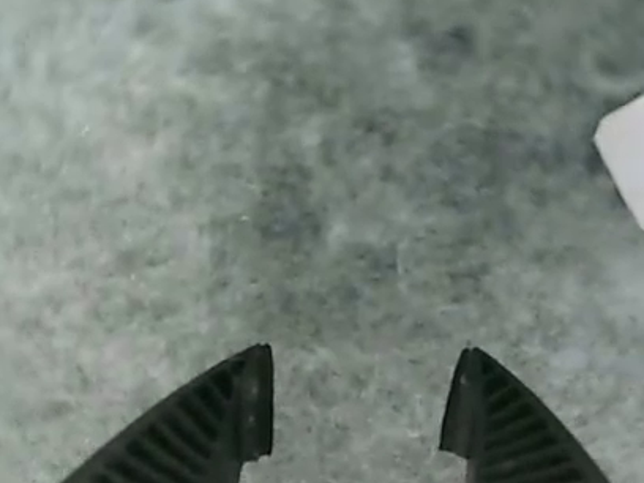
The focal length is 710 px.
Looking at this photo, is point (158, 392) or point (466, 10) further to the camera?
point (158, 392)

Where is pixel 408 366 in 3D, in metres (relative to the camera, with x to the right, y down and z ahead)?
(0.016, 0.024, 0.134)

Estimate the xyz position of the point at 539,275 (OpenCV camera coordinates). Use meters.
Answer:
(0.039, 0.006, 0.129)

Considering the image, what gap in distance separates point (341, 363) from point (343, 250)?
2.2 centimetres

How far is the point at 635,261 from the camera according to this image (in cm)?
12.8

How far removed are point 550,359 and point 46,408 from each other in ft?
0.315

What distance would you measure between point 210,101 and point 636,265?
8.0 cm

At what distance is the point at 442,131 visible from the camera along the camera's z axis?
0.398 feet

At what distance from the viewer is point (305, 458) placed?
0.140m

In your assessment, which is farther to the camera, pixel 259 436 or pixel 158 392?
pixel 158 392

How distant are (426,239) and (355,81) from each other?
0.099 feet

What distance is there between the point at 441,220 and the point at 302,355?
0.119ft

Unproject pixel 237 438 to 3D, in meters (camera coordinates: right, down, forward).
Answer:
(-0.013, 0.030, 0.110)

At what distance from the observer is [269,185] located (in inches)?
4.90

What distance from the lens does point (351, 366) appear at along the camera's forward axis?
0.135 meters

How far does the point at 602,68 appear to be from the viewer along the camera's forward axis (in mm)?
118

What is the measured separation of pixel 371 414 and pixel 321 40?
7.0 centimetres

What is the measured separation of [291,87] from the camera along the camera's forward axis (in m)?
0.119

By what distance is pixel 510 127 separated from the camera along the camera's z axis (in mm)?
121

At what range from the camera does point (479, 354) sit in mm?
123
